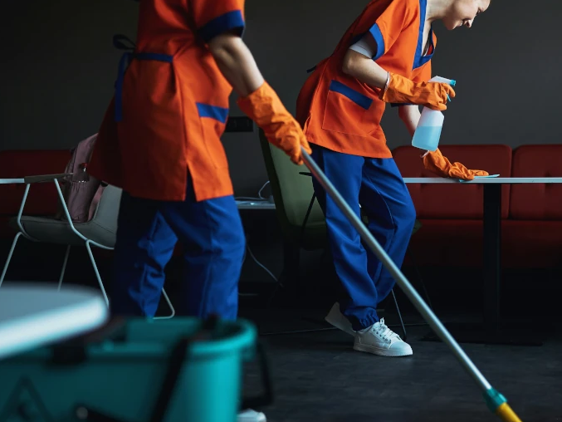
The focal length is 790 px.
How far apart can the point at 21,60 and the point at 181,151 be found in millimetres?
4167

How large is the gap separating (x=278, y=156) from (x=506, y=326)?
1.16 m

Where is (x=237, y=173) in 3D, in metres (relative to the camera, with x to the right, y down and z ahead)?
(-0.27, -0.23, 4.90)

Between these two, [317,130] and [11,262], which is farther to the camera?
[11,262]

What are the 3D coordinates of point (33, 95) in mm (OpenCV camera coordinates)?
(-1653, -768, 5337)

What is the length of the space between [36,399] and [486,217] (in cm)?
223

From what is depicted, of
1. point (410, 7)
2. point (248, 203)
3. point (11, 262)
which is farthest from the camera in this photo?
point (11, 262)

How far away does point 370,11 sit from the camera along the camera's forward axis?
257cm

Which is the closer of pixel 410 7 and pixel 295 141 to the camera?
pixel 295 141

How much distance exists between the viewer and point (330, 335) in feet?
10.0

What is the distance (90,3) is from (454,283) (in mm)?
2944

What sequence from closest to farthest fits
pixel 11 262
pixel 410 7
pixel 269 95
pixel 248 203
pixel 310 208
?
1. pixel 269 95
2. pixel 410 7
3. pixel 310 208
4. pixel 248 203
5. pixel 11 262

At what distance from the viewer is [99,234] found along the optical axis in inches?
121

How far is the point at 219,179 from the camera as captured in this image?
5.35 ft

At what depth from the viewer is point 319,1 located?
4.78m

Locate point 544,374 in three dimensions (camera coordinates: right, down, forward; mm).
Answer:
(778, 482, 2320)

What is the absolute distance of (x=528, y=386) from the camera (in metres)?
2.16

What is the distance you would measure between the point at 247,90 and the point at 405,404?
2.98ft

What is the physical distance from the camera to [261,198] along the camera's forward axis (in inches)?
175

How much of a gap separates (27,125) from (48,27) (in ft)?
2.16

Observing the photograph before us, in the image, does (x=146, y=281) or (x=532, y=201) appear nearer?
(x=146, y=281)

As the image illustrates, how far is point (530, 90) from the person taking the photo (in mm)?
4441

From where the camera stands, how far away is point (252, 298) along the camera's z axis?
422 cm
